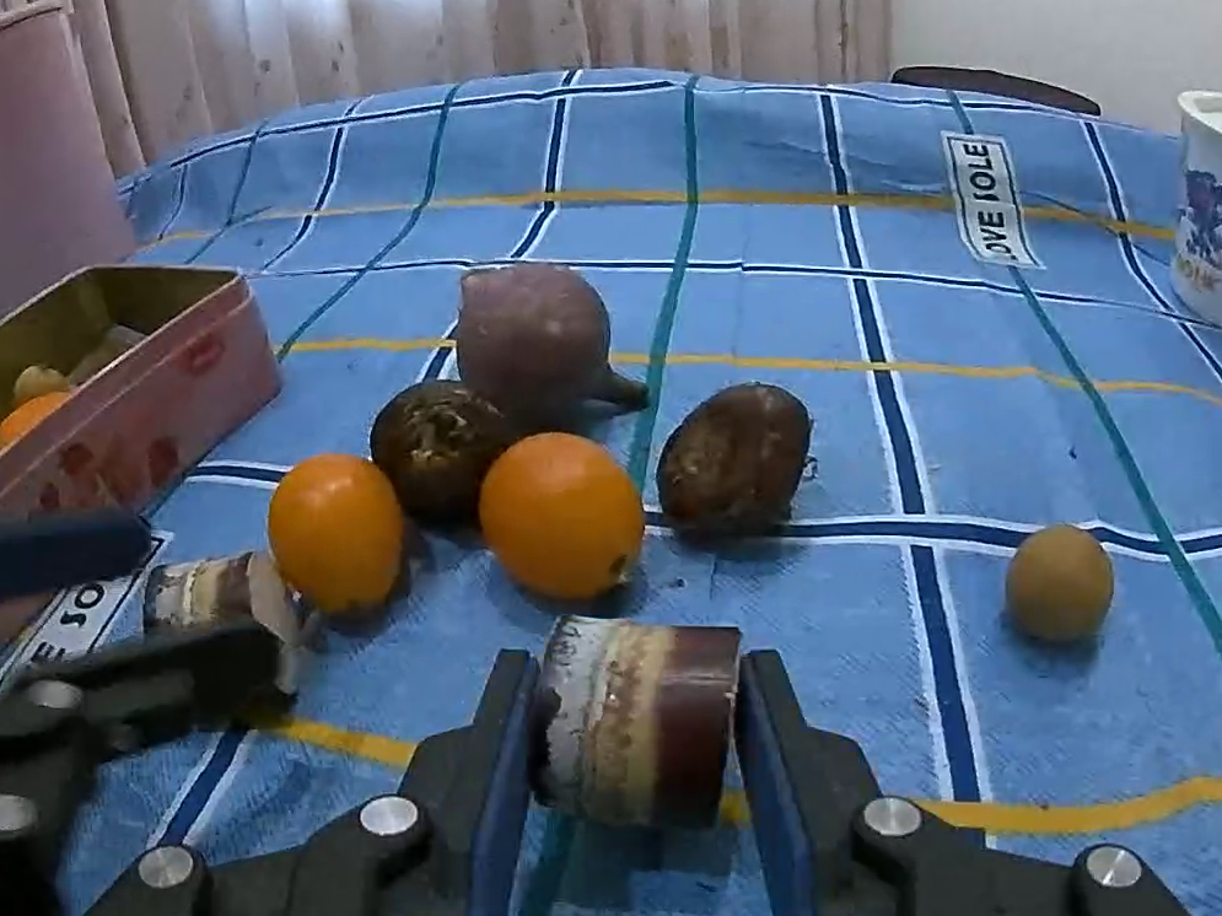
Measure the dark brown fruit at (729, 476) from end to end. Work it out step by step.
True size ≈ 3.8 cm
Edges: (718, 536), (747, 383)
Apparent size = sqrt((747 - 718)^2 + (536 - 383)^2) = 156 px
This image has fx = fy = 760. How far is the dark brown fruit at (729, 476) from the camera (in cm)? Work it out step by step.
Distance = focal length * true size / apparent size = 760 * 3.8 / 156 = 18.5 cm
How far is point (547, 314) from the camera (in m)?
0.205
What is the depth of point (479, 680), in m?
0.157
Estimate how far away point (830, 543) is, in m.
0.181
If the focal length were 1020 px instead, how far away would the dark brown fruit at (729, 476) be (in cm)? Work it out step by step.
Distance = focal length * true size / apparent size = 1020 * 3.8 / 156 = 24.8 cm
